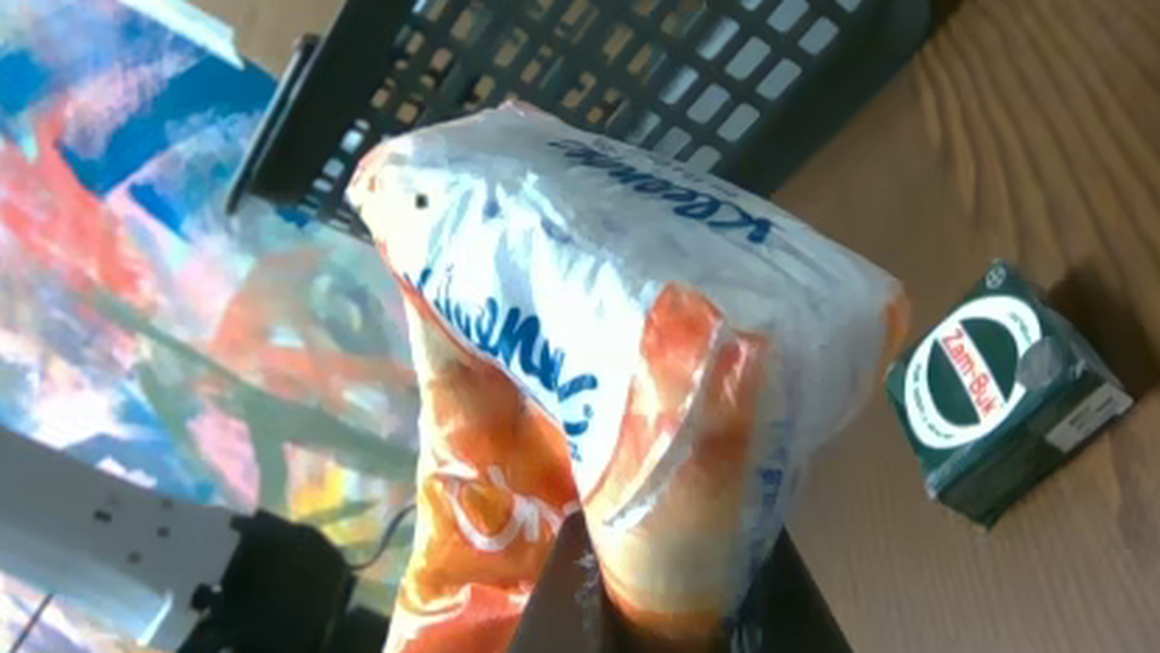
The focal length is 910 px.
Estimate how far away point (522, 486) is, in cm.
9.5
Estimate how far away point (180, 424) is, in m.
1.255
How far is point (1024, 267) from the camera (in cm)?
34.2
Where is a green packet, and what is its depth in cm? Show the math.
Position in the image: (1007, 390)
Endpoints: (924, 467), (1071, 325)
Apparent size = sqrt((1071 - 924)^2 + (467 - 325)^2) = 204 px
Physical size: about 6.3 cm
Distance = focal length * physical size / apparent size = 910 * 6.3 / 204 = 28.1 cm
